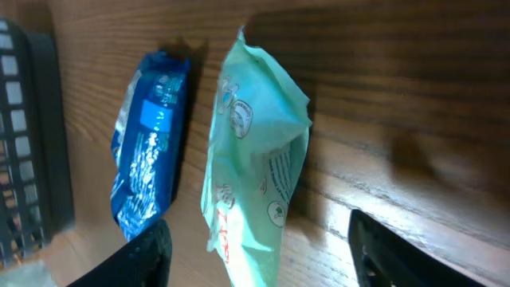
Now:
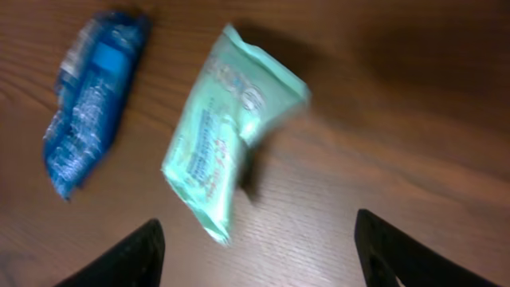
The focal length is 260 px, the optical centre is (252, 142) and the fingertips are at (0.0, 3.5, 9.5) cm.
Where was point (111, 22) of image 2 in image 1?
[155, 73]
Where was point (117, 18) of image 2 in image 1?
[163, 64]
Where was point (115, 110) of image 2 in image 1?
[172, 166]
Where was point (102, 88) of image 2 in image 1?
[152, 150]
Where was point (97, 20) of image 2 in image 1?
[142, 72]
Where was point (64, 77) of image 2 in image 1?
[118, 139]
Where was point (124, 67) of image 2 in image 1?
[172, 123]
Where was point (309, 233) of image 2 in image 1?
out of view
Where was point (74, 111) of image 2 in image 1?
[131, 174]
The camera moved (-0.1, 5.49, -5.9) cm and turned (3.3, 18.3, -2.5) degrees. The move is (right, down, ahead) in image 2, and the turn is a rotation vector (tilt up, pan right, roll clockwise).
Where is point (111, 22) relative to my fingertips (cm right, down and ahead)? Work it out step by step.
In image 1: (155, 73)
Lens distortion: small
Without the rotation = (155, 73) rotated by (-3.3, -18.3, 2.5) degrees = (50, 70)
Parallax in x = 50 - 111 = -61 px
Pixels from centre = 50 - 252 = -202 px
Depth = (focal length * move right - pixels from centre * move ahead) / parallax = (260 * (-0.1) - (-202) * (-5.9)) / (-61) = (-26 - 1191.8) / (-61) = -1217.8 / (-61) = 20.0 cm
Right of the camera ~ -11.0 cm
Down from the camera ~ -9.3 cm
From the fingertips = (right, down, depth) - fingertips = (-11.0, -9.3, 20.0) - (0.0, 3.5, 9.5) = (-11.0, -12.8, 10.5) cm
Between the fingers? no
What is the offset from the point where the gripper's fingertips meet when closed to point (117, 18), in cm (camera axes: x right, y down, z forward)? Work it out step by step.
In image 1: (163, 64)
Lens distortion: small
Without the rotation = (163, 64) rotated by (-3.3, -18.3, 2.5) degrees = (62, 61)
Parallax in x = 62 - 117 = -55 px
Pixels from centre = 62 - 252 = -190 px
Depth = (focal length * move right - pixels from centre * move ahead) / parallax = (260 * (-0.1) - (-190) * (-5.9)) / (-55) = (-26 - 1121) / (-55) = -1147 / (-55) = 20.9 cm
Right of the camera ~ -11.0 cm
Down from the camera ~ -10.1 cm
From the fingertips = (right, down, depth) - fingertips = (-11.0, -10.1, 20.9) - (0.0, 3.5, 9.5) = (-11.0, -13.6, 11.4) cm
Between the fingers? no
